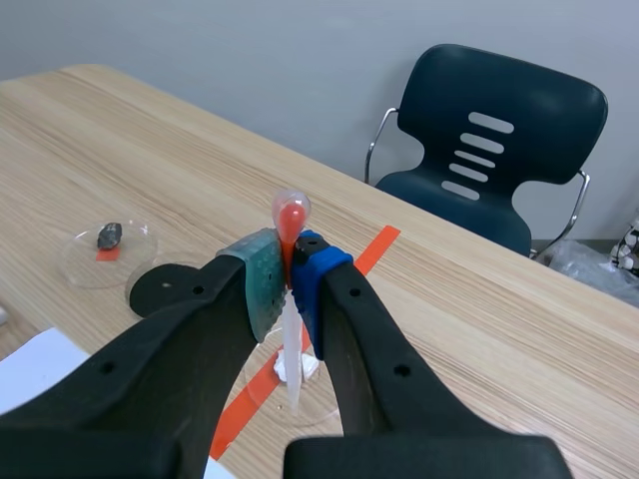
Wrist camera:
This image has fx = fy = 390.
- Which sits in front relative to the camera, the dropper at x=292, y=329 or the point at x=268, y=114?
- the dropper at x=292, y=329
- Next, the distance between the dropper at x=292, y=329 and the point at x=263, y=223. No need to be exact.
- 33cm
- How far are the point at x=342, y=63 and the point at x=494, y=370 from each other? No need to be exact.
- 86cm
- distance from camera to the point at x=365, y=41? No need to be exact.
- 96cm
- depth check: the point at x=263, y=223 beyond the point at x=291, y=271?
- yep
